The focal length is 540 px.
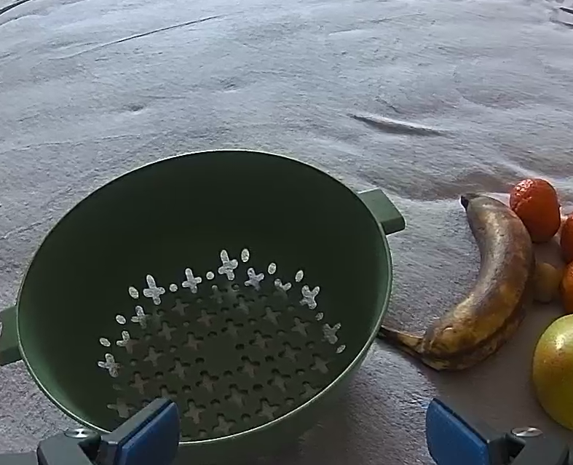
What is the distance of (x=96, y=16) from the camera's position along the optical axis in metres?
0.794

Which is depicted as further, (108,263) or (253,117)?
(253,117)

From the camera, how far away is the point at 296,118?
1.668 feet

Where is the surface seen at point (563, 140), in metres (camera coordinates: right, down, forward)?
(0.261, -0.091, 0.463)

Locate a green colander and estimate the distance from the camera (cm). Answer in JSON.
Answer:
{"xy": [63, 260], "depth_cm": 30.1}

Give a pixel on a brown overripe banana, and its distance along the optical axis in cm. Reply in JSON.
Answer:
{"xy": [488, 293], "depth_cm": 30.5}

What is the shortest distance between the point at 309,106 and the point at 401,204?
0.538 ft

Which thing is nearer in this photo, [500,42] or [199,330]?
[199,330]

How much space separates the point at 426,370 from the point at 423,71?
37.4 centimetres

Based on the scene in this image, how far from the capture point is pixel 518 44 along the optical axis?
2.075ft

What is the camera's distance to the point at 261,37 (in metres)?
0.660

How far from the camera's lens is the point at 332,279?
33.0cm

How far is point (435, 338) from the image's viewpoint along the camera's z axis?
0.999 feet

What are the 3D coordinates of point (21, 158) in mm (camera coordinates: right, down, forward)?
(-266, -79, 500)

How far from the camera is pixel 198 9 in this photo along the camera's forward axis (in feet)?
2.496

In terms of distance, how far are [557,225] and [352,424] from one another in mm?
212

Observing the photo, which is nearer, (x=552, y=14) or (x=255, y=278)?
(x=255, y=278)

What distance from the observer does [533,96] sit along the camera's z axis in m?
0.525

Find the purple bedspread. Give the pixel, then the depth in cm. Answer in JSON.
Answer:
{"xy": [298, 47], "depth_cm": 62.8}

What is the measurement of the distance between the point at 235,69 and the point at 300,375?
15.69 inches
